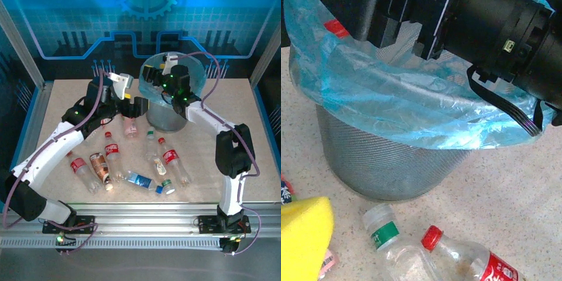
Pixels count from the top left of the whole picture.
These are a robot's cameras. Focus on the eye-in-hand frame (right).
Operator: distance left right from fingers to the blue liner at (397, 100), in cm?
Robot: left by 3.4
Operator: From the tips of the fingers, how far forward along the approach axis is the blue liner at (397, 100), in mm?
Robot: 89
